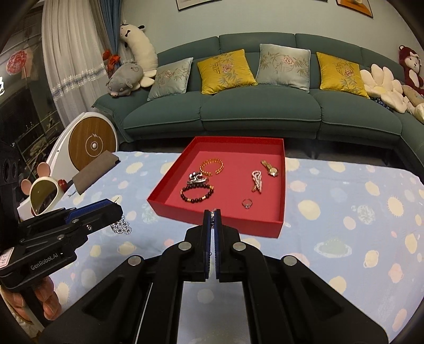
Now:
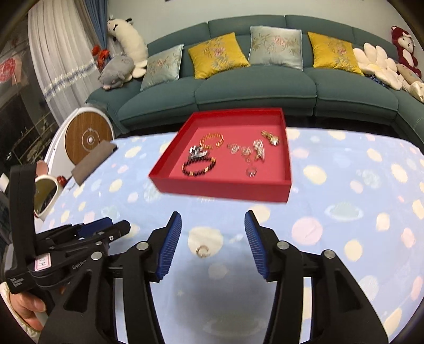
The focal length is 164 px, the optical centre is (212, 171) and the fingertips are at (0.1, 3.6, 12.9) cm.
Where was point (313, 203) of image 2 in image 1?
[304, 239]
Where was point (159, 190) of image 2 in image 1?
[156, 214]
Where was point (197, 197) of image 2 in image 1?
[192, 224]
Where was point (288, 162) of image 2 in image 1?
[283, 198]
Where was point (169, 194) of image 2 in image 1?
[166, 218]
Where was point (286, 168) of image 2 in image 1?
[280, 204]
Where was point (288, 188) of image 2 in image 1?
[280, 226]
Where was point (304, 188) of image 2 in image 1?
[296, 223]
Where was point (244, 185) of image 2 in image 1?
[238, 219]
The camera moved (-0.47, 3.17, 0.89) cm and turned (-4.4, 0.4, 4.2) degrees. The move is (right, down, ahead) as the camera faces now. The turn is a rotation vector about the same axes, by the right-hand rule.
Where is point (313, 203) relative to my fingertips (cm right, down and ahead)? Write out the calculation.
In image 1: (304, 239)
Lens distortion: too large to triangulate
Estimated depth ~ 21.8 cm
Right of the camera ~ 15.9 cm
Down from the camera ~ 5.0 cm
From the fingertips = (right, down, depth) - fingertips = (15.9, 5.0, 21.8) - (0.1, 3.6, 12.9) = (15.8, 1.4, 8.9) cm
Would closing now pinch that exact spot? no
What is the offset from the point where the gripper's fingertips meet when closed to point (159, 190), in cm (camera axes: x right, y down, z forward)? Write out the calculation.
In image 1: (156, 214)
Lens distortion: too large to triangulate
Estimated depth ~ 30.6 cm
Right of the camera ~ -10.3 cm
Down from the camera ~ 3.7 cm
From the fingertips = (right, down, depth) - fingertips = (-10.3, 3.7, 30.6) - (0.1, 3.6, 12.9) = (-10.4, 0.1, 17.7) cm
Would closing now pinch that exact spot? no
